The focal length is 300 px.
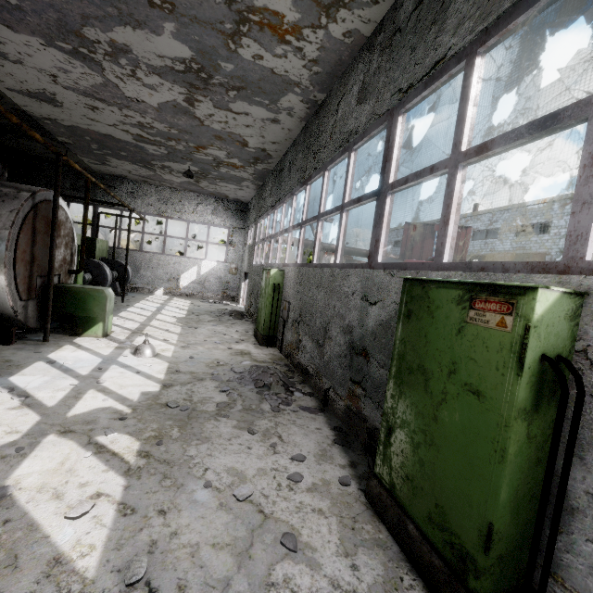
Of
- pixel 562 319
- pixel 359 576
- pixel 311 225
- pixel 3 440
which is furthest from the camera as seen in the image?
pixel 311 225

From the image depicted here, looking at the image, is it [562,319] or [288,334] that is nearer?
[562,319]

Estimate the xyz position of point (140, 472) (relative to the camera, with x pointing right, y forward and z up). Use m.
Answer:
(-1.71, 3.26, -1.93)

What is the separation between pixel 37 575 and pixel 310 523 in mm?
2134

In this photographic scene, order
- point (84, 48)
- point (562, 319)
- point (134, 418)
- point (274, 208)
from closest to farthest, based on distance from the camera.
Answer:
point (562, 319)
point (134, 418)
point (84, 48)
point (274, 208)

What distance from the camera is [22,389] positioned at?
4.73m

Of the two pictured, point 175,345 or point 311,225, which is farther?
point 311,225

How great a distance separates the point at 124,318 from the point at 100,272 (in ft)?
11.6

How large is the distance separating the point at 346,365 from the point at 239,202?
17755 millimetres

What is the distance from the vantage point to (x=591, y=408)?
75.3 inches

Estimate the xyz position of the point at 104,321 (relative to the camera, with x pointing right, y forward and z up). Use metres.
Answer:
(-5.26, 8.12, -0.70)

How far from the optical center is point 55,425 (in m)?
3.89

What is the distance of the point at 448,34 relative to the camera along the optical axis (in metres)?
3.50

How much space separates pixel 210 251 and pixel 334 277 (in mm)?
38530

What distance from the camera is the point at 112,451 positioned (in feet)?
11.6

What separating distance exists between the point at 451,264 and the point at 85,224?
33.0 feet

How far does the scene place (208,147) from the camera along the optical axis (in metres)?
11.7

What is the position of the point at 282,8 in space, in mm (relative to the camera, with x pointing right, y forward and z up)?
(-249, 5148, 4996)

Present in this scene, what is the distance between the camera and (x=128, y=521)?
2.64 metres

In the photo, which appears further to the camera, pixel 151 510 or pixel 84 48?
pixel 84 48

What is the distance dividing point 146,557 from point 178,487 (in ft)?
2.59

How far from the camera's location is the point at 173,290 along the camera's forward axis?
1967cm

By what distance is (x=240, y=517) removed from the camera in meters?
2.83
